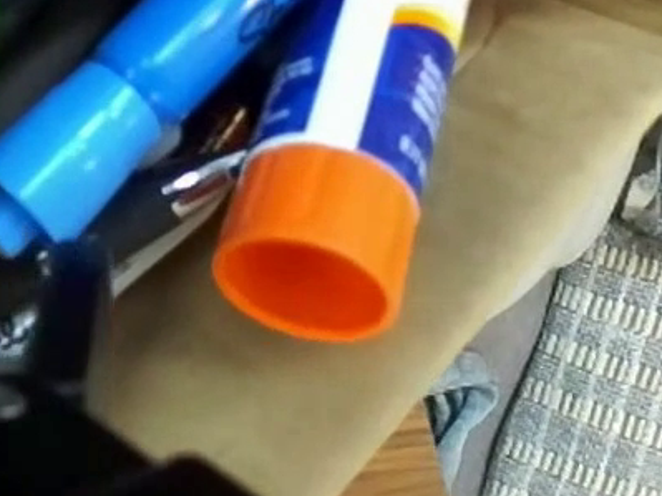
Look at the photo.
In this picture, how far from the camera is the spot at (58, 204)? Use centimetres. 15.8cm
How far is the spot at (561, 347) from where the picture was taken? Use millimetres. 1600mm
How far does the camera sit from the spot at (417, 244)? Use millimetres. 199mm
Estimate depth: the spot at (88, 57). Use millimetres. 171mm
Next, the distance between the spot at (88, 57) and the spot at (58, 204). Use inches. 1.0in
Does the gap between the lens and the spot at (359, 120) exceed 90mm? yep
